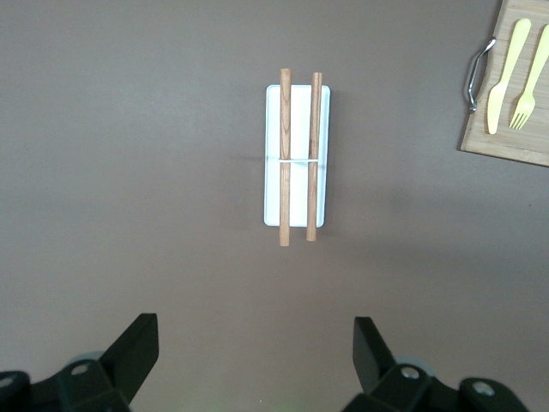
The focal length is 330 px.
### At what distance from the camera does point (232, 63) appear (cm)? Format: JSON
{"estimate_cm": 55.9}

### At what distance from the camera does point (6, 265) appear (cm)? Format: JSON
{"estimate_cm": 64.3}

### At what distance from the camera does point (375, 261) appear (cm)? Format: JSON
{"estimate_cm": 60.7}

### At what distance from the camera does point (421, 22) appear (cm)? Format: JSON
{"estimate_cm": 53.3}

### At what distance from the camera does point (324, 352) appear (cm)? Format: JSON
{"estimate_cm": 64.4}

### At what distance from the camera does point (525, 68) appear (cm)? Format: JSON
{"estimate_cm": 52.3}

### Please tell me the depth of point (350, 18) as seen from the camera. Report lengths in cm. Format: JSON
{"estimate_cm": 53.7}

